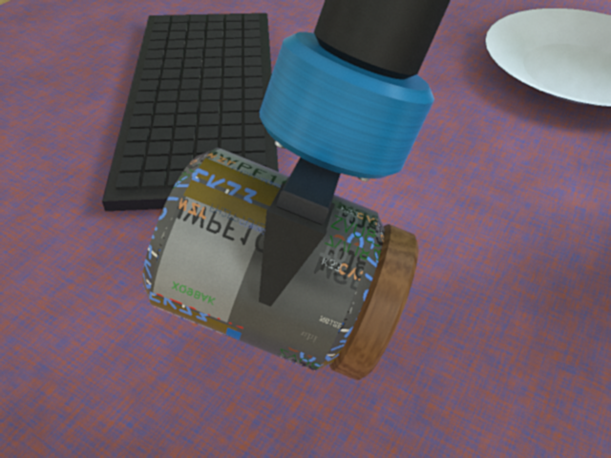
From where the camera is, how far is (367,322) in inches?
8.66

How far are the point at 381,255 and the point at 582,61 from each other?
48.4 centimetres

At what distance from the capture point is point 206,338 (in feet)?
1.18

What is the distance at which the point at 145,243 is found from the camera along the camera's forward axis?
415 millimetres

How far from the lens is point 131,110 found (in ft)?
1.67

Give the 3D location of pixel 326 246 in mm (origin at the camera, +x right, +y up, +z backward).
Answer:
(8, -7, -220)

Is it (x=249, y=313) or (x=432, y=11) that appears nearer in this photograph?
(x=432, y=11)

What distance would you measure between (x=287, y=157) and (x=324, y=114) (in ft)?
0.97

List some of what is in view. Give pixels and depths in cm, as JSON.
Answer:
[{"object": "keyboard", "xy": [191, 103], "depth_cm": 51.1}]

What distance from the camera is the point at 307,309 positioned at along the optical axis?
0.22 metres

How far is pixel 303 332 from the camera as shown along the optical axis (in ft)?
0.73

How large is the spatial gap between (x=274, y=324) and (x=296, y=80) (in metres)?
0.09

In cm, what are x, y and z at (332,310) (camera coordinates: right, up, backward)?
(1.0, -3.0, -21.7)

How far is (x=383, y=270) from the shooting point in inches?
8.77

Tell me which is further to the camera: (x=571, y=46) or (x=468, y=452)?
(x=571, y=46)

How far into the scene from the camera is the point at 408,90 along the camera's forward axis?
0.20 metres

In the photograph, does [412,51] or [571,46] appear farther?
[571,46]

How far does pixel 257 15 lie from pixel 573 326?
451mm
